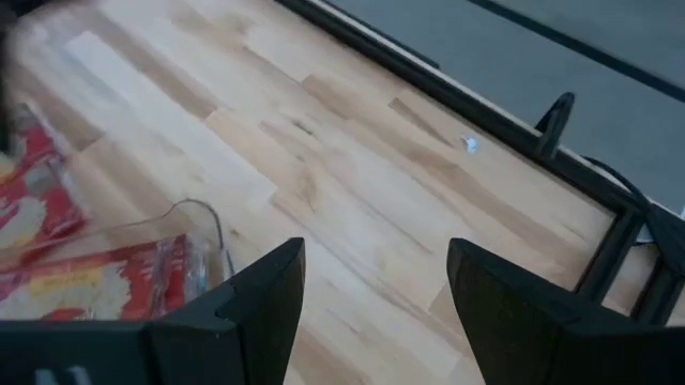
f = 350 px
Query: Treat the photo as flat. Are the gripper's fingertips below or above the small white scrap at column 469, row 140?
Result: below
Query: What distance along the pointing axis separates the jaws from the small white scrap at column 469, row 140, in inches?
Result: 13.4 in
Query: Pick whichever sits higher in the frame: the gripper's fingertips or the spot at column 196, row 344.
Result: the gripper's fingertips
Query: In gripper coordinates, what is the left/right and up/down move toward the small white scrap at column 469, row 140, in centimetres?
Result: right: 14.2 cm, down: 3.6 cm
